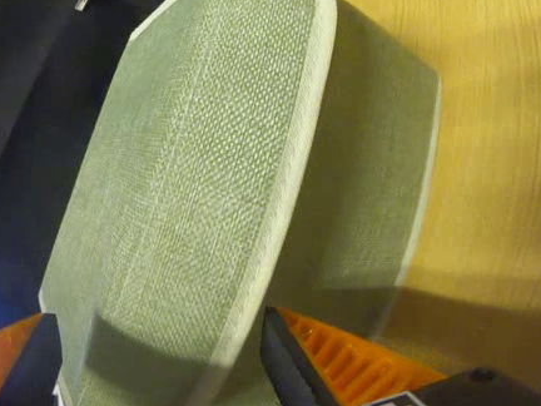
The distance separating the green cloth lid at (189, 188) and point (148, 163) is roughly 2.3 cm.
From where the picture was taken, the storage box at (385, 173) is about 23.1 cm away.
The Euclidean distance from the storage box at (385, 173) to point (398, 144) measures 2.3 cm.
From the look of it, point (148, 163) is 15.0 cm from the camera.
The green cloth lid at (189, 188) appears at a camera distance of 14.1 cm.
Point (486, 45) appears at a camera distance of 23.4 cm.
